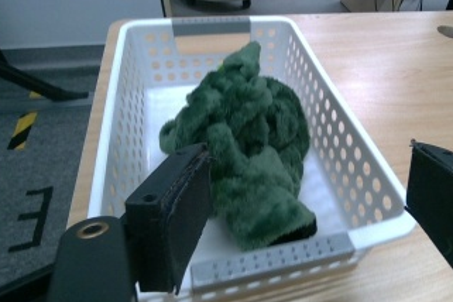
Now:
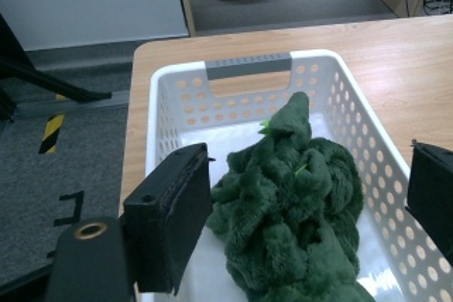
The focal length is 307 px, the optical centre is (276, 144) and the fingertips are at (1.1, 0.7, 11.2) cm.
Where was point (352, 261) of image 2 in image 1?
[293, 180]
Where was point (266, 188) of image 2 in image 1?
[211, 94]
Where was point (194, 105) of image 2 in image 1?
[160, 61]
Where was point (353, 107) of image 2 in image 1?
[306, 68]
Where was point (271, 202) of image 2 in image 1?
[215, 103]
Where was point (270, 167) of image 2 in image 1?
[218, 83]
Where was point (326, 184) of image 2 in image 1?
[265, 97]
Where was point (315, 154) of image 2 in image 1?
[259, 78]
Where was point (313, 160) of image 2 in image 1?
[257, 81]
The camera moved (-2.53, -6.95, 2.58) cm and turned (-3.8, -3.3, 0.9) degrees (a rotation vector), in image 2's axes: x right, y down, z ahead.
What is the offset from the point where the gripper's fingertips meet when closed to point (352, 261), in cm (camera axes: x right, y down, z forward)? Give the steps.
In image 1: (293, 180)
Lens distortion: small
Without the rotation = (293, 180) rotated by (3.8, 3.3, -0.9) degrees = (311, 159)
Parallax in y = 159 - 261 = -102 px
Pixels from centre = 159 - 144 = 15 px
Depth = (focal length × move down - pixels from centre × move ahead) / parallax = (307 × (-6.95) - 15 × 2.58) / (-102) = (-2133.65 - 38.7) / (-102) = -2172.35 / (-102) = 21.3 cm
Right of the camera = (x - centre x) × depth / focal length = (352 - 276) × 21.3 / 307 = 5.3 cm
Down from the camera = (y - centre y) × depth / focal length = (261 - 144) × 21.3 / 307 = 8.1 cm
From the fingertips = (right, down, depth) - fingertips = (5.3, 8.1, 21.3) - (1.1, 0.7, 11.2) = (4.2, 7.4, 10.1) cm
If I closed now, would that point be between the fingertips? no
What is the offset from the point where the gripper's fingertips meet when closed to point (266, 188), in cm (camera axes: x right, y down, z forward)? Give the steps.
In image 1: (211, 94)
Lens distortion: small
Without the rotation = (211, 94) rotated by (3.8, 3.3, -0.9) degrees = (228, 74)
Parallax in y = 74 - 188 = -114 px
Pixels from centre = 74 - 144 = -70 px
Depth = (focal length × move down - pixels from centre × move ahead) / parallax = (307 × (-6.95) - (-70) × 2.58) / (-114) = (-2133.65 - (-180.6)) / (-114) = -1953.05 / (-114) = 17.1 cm
Right of the camera = (x - centre x) × depth / focal length = (266 - 276) × 17.1 / 307 = -0.6 cm
Down from the camera = (y - centre y) × depth / focal length = (188 - 144) × 17.1 / 307 = 2.5 cm
From the fingertips = (right, down, depth) - fingertips = (-0.6, 2.5, 17.1) - (1.1, 0.7, 11.2) = (-1.7, 1.8, 5.9) cm
If I closed now, would that point be between the fingertips? no
